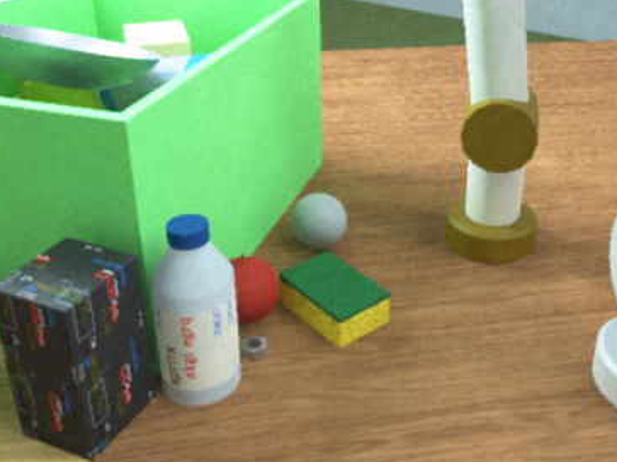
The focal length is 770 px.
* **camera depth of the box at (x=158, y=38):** 33.2 inches.
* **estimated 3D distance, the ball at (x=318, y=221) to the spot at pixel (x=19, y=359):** 12.1 inches.
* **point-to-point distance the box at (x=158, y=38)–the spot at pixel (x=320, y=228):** 11.2 inches.
